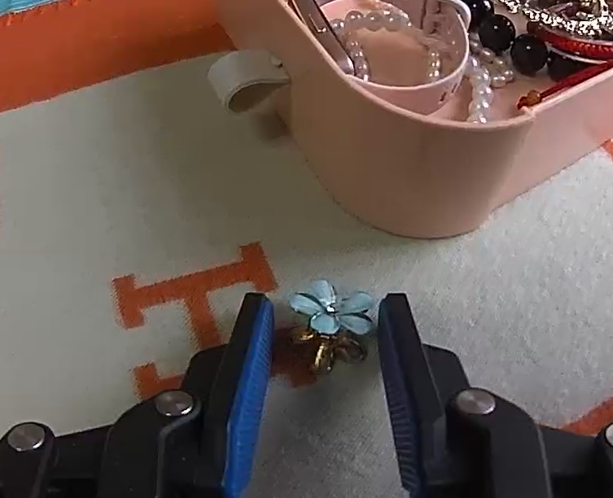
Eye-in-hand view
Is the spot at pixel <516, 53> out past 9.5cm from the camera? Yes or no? Yes
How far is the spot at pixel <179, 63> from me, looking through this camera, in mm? 183mm
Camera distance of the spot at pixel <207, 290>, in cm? 13.8cm
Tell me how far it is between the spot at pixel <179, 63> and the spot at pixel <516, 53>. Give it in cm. 13.3cm
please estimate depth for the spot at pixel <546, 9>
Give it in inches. 7.1in
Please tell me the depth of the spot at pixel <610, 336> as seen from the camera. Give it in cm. 12.7cm
